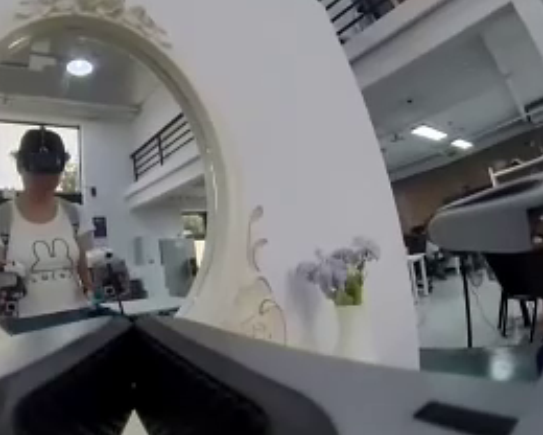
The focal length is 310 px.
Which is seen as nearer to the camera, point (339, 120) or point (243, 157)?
point (243, 157)

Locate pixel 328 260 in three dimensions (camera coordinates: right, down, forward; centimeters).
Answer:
(11.4, 8.4, 67.2)

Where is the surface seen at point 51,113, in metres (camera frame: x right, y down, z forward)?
(-0.342, -0.162, 0.397)

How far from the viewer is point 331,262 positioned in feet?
2.17

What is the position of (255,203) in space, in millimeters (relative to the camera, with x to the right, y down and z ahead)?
(-29, -26, 632)

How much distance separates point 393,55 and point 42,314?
3.47 metres

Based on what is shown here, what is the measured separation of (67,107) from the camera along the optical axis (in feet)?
1.38

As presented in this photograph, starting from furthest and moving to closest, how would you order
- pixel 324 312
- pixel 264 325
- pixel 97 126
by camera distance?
pixel 324 312, pixel 264 325, pixel 97 126

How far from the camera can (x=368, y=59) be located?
10.498 feet

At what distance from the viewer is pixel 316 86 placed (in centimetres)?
98.4

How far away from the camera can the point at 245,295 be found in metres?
0.57

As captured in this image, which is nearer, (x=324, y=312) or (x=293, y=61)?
(x=324, y=312)

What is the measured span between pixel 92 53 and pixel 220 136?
0.968ft

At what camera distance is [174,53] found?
21.76 inches

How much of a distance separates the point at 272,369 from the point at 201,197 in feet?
1.74

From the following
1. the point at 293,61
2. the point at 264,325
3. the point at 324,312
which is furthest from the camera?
the point at 293,61

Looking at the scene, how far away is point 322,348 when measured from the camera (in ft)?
2.46

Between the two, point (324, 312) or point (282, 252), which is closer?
point (282, 252)

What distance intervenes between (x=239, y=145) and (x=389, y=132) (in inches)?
205.29

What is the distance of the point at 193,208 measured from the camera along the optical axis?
22.52 inches

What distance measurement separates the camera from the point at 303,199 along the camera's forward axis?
2.519 feet

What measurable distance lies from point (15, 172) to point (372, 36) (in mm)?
3465

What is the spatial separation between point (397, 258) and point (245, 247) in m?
0.71
